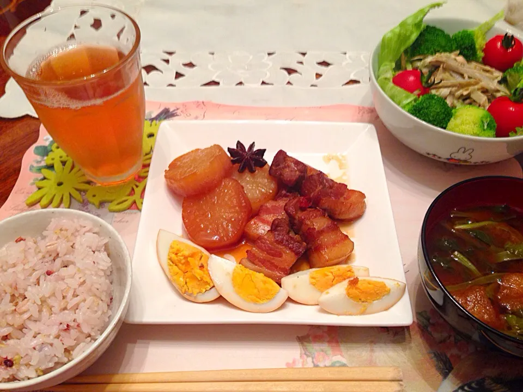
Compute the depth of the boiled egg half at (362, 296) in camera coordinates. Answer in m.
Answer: It's about 0.348m away.
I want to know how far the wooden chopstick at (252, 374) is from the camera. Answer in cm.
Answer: 32.7cm, roughly.
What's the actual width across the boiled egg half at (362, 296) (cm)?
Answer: Around 2.3cm, I'd say.
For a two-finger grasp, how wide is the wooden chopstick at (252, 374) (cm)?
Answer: Close to 0.7cm.
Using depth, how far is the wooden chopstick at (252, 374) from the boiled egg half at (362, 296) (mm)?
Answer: Close to 85mm.
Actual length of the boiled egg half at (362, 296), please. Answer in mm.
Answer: Looks like 56mm.
